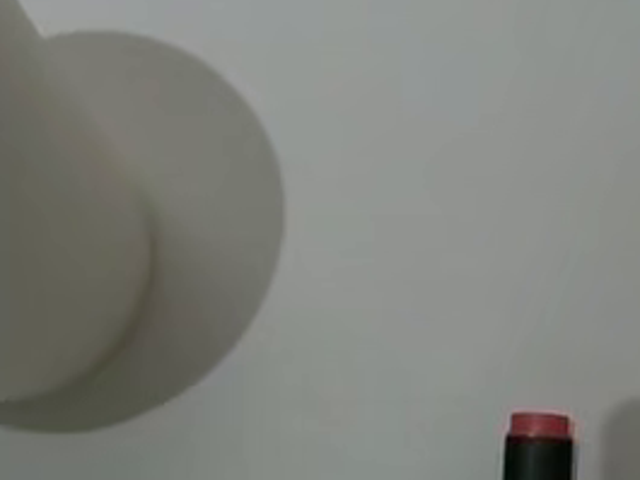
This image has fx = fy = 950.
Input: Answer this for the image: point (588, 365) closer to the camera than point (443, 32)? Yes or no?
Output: yes
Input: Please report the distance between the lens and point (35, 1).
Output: ~24.7 cm
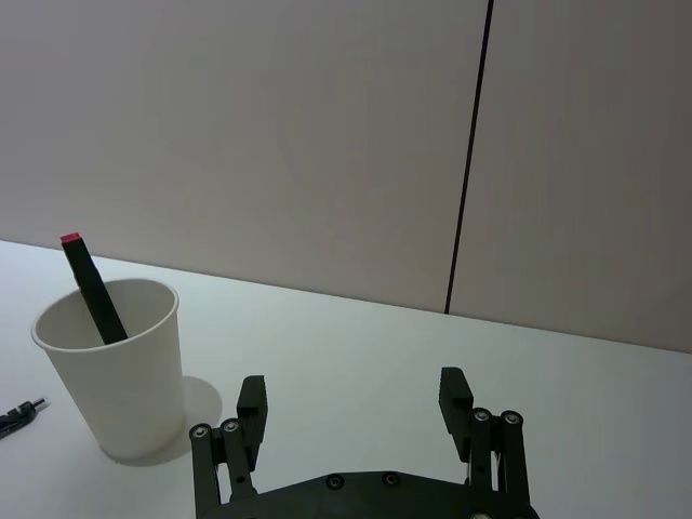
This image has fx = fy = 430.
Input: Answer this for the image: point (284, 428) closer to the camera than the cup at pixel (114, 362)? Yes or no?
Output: no
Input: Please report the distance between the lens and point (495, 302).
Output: ~45.9 cm
